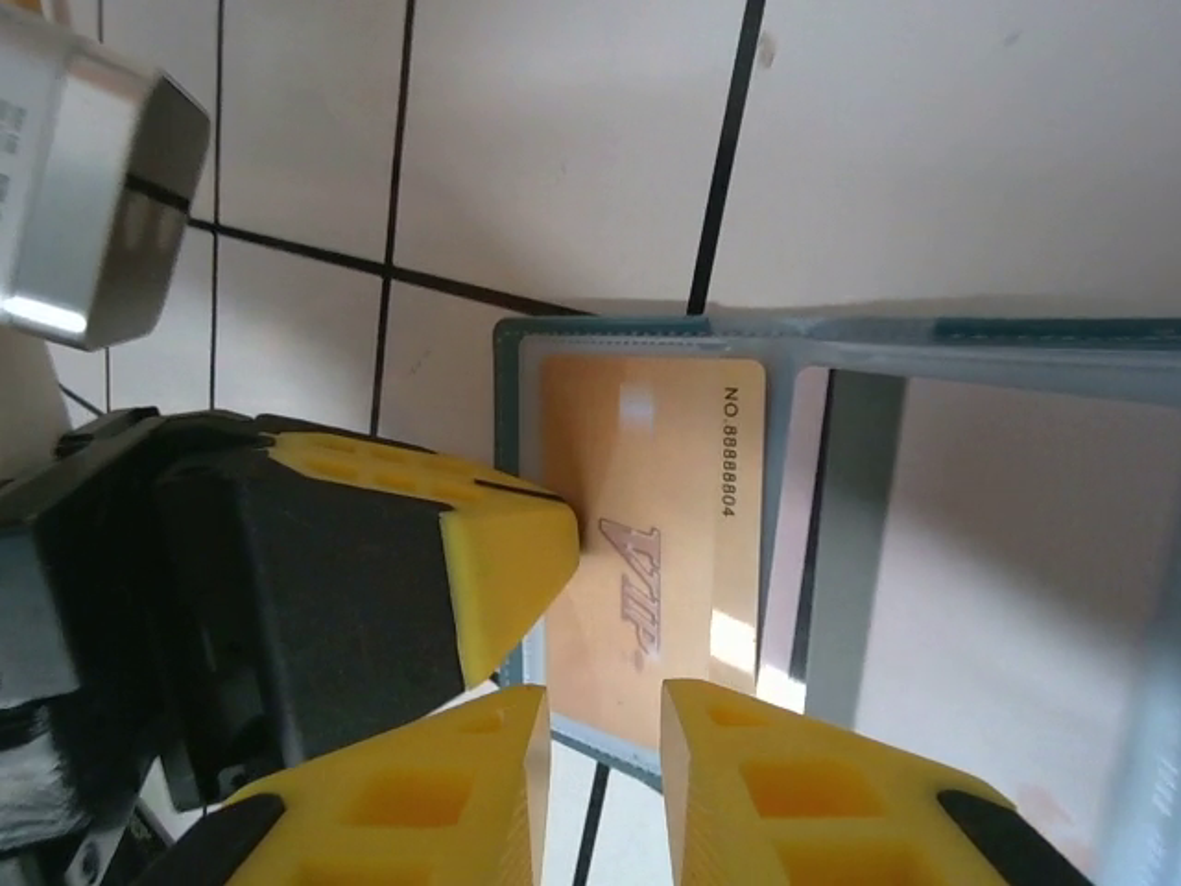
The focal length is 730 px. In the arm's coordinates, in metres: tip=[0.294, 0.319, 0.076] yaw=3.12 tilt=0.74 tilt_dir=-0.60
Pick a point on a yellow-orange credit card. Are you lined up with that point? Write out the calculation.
Yellow-orange credit card: pixel (650, 438)
Spot straight below the gripper: (798, 602)
Error right in the picture ~ -0.032 m
Error up in the picture ~ 0.031 m
Picture right, in the arm's axes = (cos(yaw), sin(yaw)) = (cos(3.12), sin(3.12)) = (-1.000, 0.022)
Picture up, in the arm's axes = (-sin(yaw), cos(yaw)) = (-0.022, -1.000)
Move = error right * picture right + error up * picture up = -0.032 * (-1.000, 0.022) + 0.031 * (-0.022, -1.000) = (0.031, -0.032) m
Target = tip + move = (0.294, 0.319) + (0.031, -0.032) = (0.325, 0.287) m
Distance to move = sqrt(0.031**2 + (-0.032)**2) = 0.045 m
Lined up (within 0.02 m)? 0.045 >= 0.02, so no
